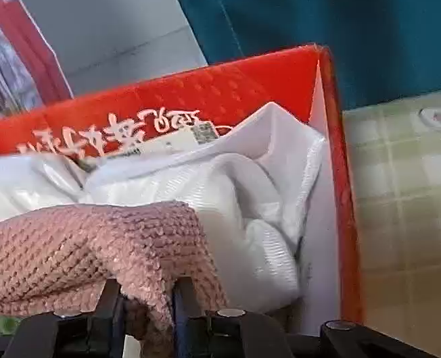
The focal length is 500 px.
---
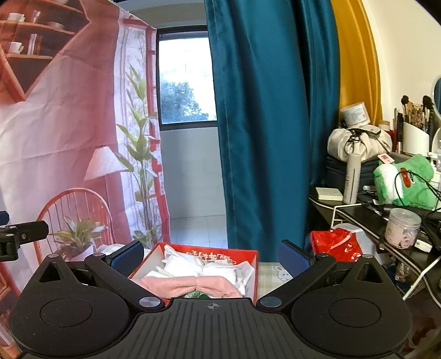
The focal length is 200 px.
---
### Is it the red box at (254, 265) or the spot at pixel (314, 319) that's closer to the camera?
the spot at pixel (314, 319)

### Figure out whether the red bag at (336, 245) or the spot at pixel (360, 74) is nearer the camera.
the red bag at (336, 245)

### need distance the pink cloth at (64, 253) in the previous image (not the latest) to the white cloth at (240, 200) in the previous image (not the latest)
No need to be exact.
about 11 cm

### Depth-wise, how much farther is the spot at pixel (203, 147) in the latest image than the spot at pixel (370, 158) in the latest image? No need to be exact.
about 164 cm

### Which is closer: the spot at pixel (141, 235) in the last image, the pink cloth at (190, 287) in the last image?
the pink cloth at (190, 287) in the last image

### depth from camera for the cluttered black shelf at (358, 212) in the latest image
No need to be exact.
about 47 cm

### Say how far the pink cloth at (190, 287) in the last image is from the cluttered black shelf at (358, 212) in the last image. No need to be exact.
about 49 cm

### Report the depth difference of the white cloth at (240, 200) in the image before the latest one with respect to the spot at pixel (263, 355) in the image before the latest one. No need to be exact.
about 15 cm

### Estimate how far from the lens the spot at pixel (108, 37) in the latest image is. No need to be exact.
about 65 cm

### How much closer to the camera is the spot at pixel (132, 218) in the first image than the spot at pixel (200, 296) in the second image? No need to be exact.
29 cm

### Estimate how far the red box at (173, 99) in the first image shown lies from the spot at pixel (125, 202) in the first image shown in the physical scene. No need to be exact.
about 7 cm

